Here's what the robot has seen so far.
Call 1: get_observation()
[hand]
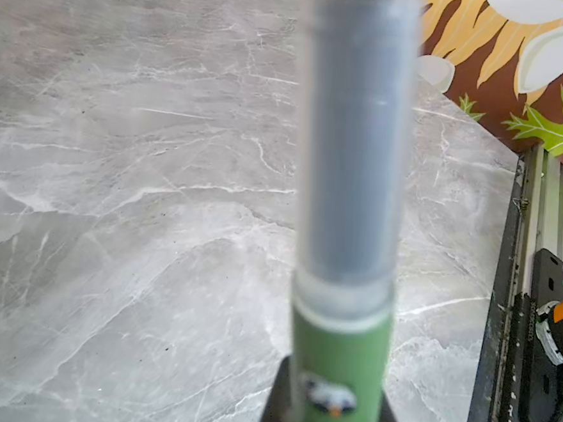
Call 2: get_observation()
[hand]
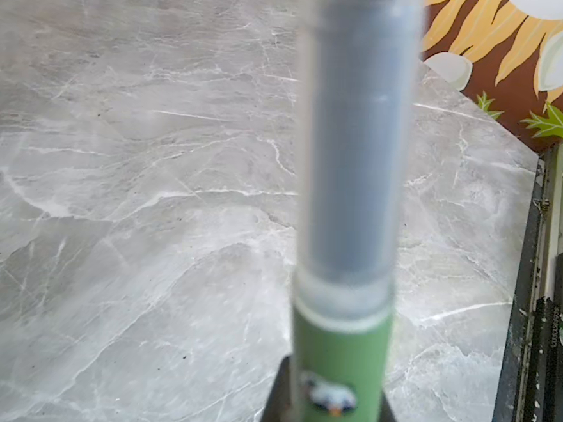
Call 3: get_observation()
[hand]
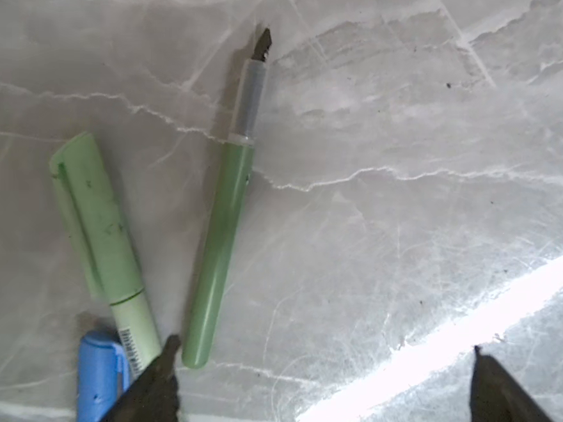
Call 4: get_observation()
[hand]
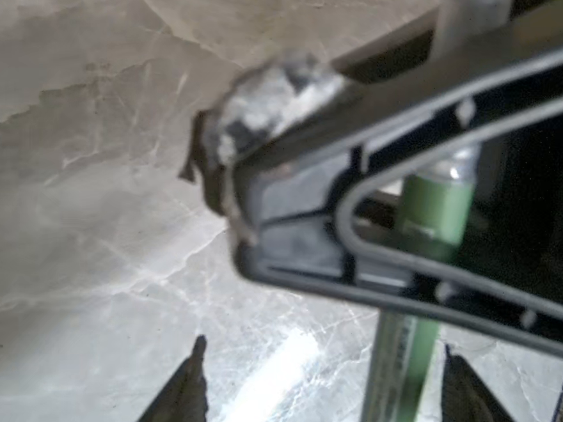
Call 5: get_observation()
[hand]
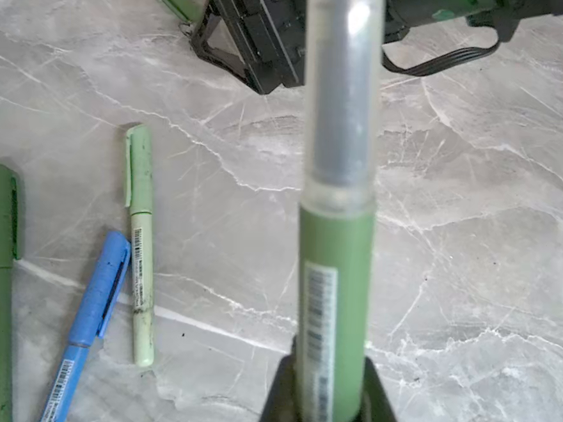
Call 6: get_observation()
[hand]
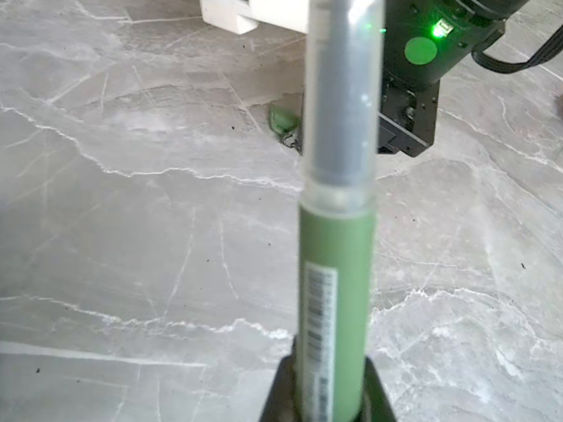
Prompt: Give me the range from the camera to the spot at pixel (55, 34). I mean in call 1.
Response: 37.5 centimeters

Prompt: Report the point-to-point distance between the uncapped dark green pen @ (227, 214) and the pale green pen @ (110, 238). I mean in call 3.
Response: 4.1 centimeters

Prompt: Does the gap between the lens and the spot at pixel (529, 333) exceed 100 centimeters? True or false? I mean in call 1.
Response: false

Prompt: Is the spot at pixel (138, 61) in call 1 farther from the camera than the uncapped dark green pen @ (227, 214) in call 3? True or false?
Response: true

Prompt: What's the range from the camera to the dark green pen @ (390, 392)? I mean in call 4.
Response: 7.9 centimeters

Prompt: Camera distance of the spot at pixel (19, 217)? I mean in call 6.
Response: 23.5 centimeters

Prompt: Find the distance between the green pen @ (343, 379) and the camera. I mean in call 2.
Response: 5.4 centimeters

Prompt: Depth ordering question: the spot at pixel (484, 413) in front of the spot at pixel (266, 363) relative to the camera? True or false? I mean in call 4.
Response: true

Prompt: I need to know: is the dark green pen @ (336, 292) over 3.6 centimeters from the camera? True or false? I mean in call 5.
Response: true

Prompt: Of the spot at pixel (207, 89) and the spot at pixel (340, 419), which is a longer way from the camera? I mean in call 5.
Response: the spot at pixel (207, 89)

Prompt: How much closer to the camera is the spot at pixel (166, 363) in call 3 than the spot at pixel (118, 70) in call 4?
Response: 8.0 centimeters

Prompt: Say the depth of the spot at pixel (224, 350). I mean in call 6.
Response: 24.9 centimeters

